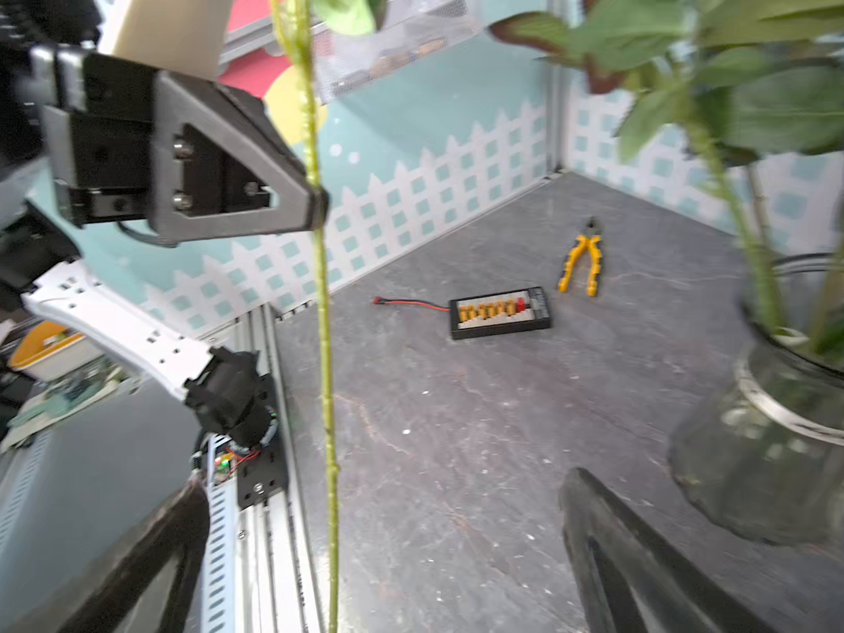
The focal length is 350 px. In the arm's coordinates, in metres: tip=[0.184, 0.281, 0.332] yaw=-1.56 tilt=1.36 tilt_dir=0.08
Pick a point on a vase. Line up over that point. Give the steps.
Vase: at (781, 449)
Going straight down, the gripper lands: below the picture
Gap right in the picture ≈ 0.231 m
Gap up in the picture ≈ 0.094 m
Picture right, in the arm's axes = (cos(yaw), sin(yaw)) = (cos(-1.56), sin(-1.56)) = (0.011, -1.000)
Picture up, in the arm's axes = (-sin(yaw), cos(yaw)) = (1.000, 0.011)
Move = gap right * picture right + gap up * picture up = 0.231 * (0.011, -1.000) + 0.094 * (1.000, 0.011) = (0.097, -0.230) m
Target = tip + move = (0.184, 0.281) + (0.097, -0.230) = (0.281, 0.051) m
Distance to move = sqrt(0.097^2 + (-0.230)^2) = 0.250 m
Lined up already (within 0.02 m)? 0.250 >= 0.02, so no
